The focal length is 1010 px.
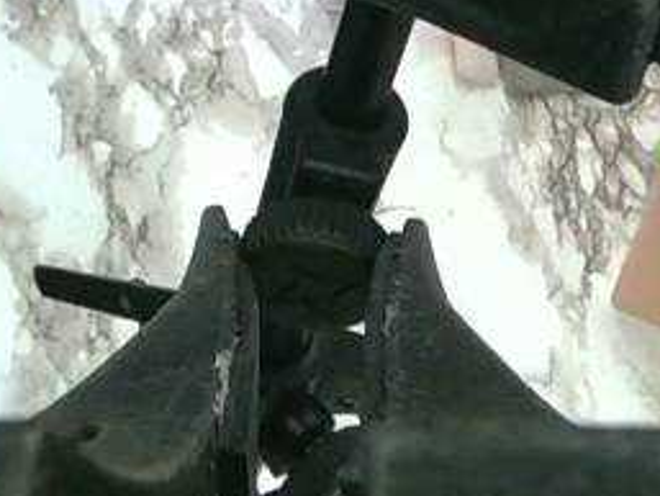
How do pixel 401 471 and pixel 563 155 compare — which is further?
pixel 563 155

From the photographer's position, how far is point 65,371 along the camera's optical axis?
43.2 centimetres

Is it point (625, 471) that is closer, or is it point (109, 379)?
point (625, 471)

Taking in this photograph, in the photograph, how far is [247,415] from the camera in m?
0.086

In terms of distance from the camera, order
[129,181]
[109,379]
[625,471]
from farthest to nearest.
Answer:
1. [129,181]
2. [109,379]
3. [625,471]

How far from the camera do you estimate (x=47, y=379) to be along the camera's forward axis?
0.431 metres

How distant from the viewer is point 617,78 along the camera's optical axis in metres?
0.096

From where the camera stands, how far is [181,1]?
1.816 feet

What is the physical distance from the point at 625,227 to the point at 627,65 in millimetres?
395

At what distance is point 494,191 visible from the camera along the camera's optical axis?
0.485 metres

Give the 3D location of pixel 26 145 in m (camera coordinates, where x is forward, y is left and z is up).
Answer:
(0.497, 0.148, 0.051)

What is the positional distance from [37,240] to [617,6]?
40.8cm

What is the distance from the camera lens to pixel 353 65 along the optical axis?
13.6cm

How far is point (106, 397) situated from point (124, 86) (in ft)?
1.483

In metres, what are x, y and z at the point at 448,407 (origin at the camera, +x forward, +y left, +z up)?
(0.082, -0.009, -0.012)

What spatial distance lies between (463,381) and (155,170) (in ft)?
1.364

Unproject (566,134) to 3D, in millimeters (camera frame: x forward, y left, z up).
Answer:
(503, -120, 57)

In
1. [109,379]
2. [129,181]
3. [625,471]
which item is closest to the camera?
[625,471]

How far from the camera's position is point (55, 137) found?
0.499 metres

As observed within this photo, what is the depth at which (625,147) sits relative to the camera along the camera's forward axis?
1.636 ft

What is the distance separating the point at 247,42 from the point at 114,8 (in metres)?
0.079

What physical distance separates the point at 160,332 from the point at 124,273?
364 mm

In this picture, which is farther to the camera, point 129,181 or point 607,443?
point 129,181
